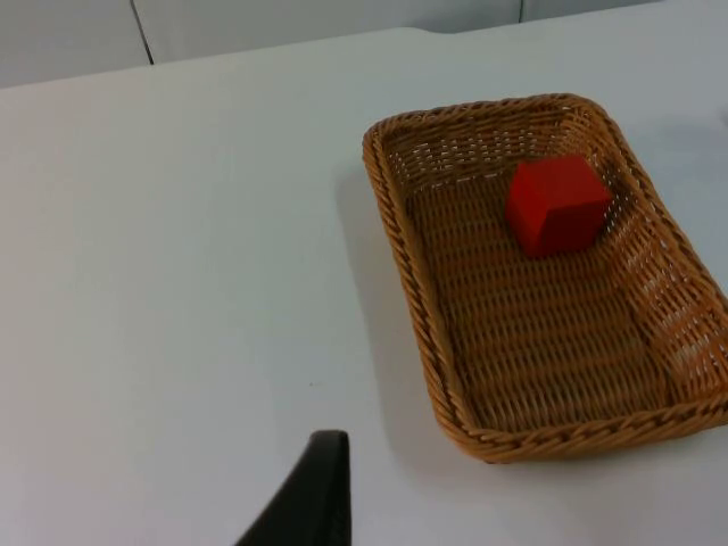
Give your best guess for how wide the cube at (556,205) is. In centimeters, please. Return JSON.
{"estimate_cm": 8}
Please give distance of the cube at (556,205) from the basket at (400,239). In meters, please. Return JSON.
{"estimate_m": 0.11}
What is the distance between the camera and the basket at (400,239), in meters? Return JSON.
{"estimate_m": 0.46}
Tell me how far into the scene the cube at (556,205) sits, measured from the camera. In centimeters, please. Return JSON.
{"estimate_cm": 47}
